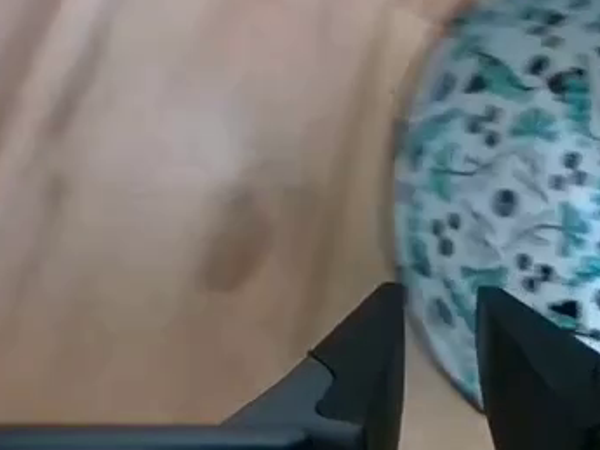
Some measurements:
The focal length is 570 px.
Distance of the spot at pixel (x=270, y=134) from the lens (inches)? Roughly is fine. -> 7 inches
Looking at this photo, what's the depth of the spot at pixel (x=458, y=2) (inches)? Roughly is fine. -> 8 inches
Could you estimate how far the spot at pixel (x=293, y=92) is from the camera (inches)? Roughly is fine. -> 7 inches
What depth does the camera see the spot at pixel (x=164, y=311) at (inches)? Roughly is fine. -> 7 inches
